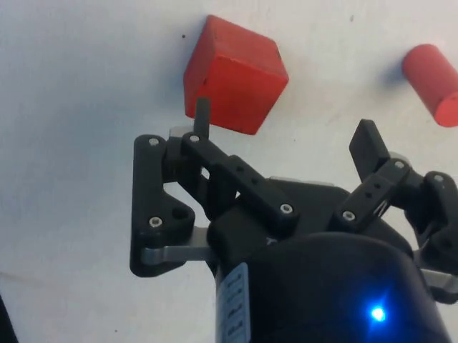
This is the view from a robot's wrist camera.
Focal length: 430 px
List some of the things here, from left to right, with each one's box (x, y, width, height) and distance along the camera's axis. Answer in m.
1. red cube: [184, 16, 104, 118]; 0.259 m
2. red cylinder: [402, 44, 56, 83]; 0.291 m

